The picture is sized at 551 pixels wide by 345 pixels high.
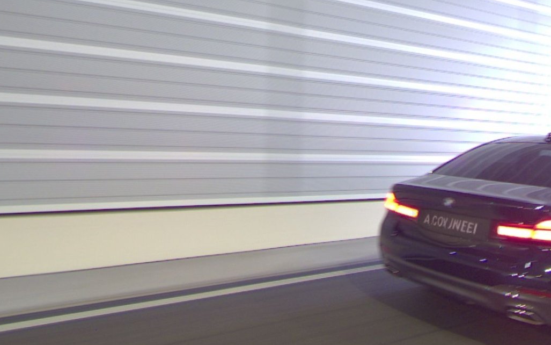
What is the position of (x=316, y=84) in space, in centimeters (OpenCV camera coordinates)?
(51, -108, 674)

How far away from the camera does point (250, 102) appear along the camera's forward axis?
20.4 feet

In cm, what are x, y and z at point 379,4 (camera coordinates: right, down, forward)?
(143, -223, 727)

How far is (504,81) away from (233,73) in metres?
5.21

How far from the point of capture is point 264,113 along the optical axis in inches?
251

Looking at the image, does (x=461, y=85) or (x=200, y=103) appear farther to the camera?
(x=461, y=85)

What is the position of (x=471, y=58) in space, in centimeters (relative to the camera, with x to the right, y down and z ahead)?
(308, -173, 851)

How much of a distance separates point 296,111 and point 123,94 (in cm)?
225

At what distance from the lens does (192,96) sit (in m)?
5.79

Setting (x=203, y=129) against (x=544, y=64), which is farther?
(x=544, y=64)

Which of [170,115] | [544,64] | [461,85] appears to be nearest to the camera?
[170,115]

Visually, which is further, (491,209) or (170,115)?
(170,115)

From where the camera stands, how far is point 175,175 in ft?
18.9

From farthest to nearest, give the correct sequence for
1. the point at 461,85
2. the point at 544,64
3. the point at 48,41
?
the point at 544,64 → the point at 461,85 → the point at 48,41

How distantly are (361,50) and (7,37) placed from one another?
4.44 m

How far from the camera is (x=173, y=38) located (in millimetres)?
5627

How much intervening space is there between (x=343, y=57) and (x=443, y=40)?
78.7 inches

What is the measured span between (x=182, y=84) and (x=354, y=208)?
2.65 metres

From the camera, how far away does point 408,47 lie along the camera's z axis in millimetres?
7660

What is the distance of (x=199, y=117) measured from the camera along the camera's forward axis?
5863 mm

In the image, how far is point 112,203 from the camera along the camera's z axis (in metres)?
5.39

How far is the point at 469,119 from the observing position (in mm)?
8530

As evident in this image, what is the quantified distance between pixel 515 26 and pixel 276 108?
508 cm
